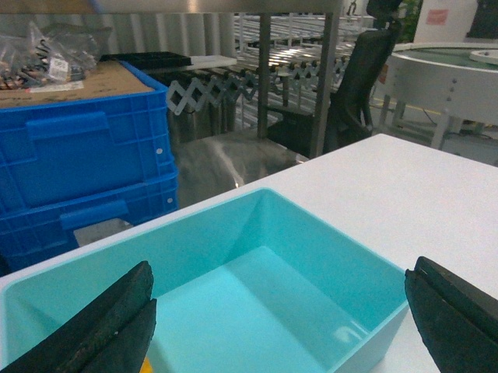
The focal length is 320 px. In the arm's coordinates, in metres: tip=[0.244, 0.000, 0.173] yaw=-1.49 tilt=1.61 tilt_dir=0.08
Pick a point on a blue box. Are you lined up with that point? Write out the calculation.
Blue box: at (327, 232)
Where the gripper would land, going straight down: below the image
Error right in the image ≈ 0.074 m
Error up in the image ≈ 0.223 m
Image right, in the arm's axes = (cos(yaw), sin(yaw)) = (cos(-1.49), sin(-1.49)) = (0.081, -0.997)
Image up, in the arm's axes = (-sin(yaw), cos(yaw)) = (0.997, 0.081)
Move = error right × image right + error up × image up = 0.074 × (0.081, -0.997) + 0.223 × (0.997, 0.081) = (0.228, -0.056) m
Target = tip + move = (0.244, 0.000) + (0.228, -0.056) = (0.472, -0.056) m
Distance to move = √(0.228² + (-0.056)²) = 0.235 m
Lined up (within 0.02 m)? 0.235 ≥ 0.02, so no
